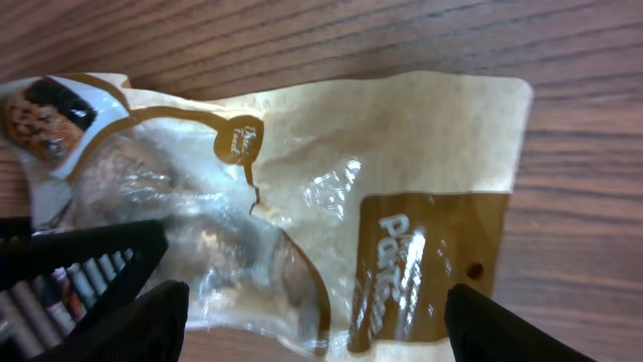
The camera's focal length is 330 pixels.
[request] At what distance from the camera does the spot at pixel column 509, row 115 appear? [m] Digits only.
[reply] 0.125
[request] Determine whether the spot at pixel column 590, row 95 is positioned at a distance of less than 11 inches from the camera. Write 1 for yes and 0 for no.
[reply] 1
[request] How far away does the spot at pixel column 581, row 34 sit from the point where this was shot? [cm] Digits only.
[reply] 11.4
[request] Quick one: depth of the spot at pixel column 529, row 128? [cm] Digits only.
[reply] 12.5
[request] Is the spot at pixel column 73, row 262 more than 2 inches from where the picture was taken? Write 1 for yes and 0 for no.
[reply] 1
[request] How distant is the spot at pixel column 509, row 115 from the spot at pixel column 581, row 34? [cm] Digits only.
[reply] 3.4
